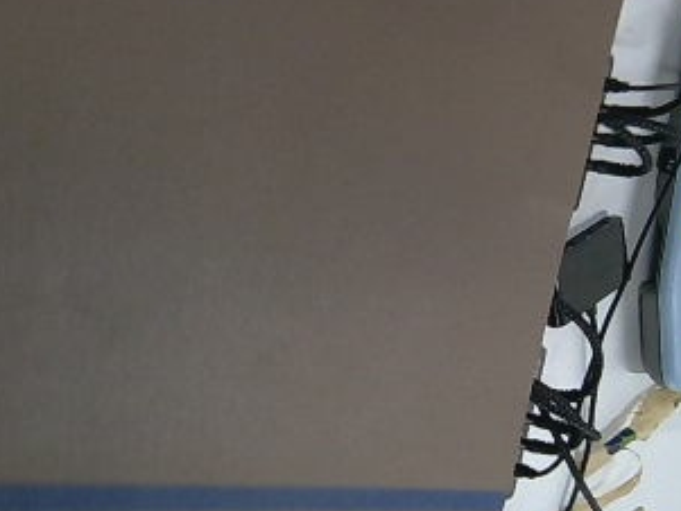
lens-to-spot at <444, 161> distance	16.5 inches
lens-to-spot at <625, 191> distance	25.7 inches
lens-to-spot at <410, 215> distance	16.3 inches
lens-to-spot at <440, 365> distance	17.2 inches
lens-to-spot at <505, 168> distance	17.4 inches
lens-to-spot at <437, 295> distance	16.9 inches
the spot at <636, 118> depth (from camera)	21.8 inches
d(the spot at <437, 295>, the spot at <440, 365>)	1.2 inches
